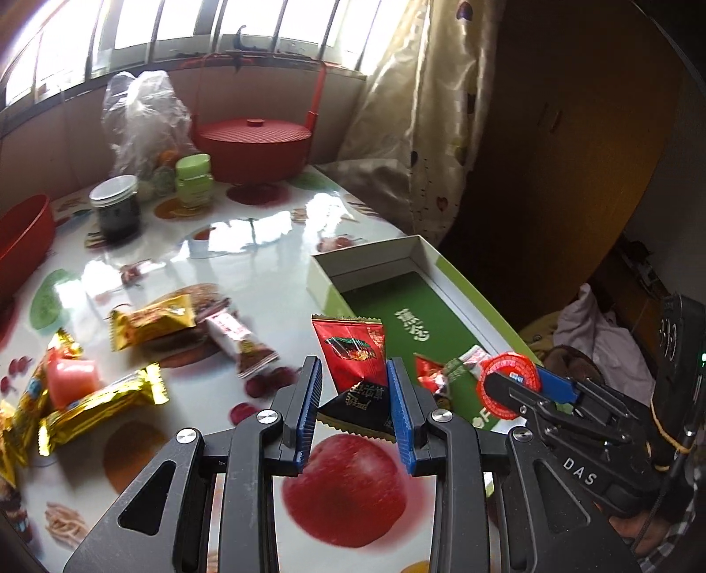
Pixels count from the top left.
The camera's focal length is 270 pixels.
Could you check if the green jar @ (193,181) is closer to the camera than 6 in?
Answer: Nope
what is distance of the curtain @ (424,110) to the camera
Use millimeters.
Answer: 544
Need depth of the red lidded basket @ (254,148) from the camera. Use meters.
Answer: 0.351
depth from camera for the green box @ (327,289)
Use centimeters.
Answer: 22.8
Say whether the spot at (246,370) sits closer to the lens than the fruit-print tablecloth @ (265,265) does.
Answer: Yep
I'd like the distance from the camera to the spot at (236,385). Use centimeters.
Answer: 17.9
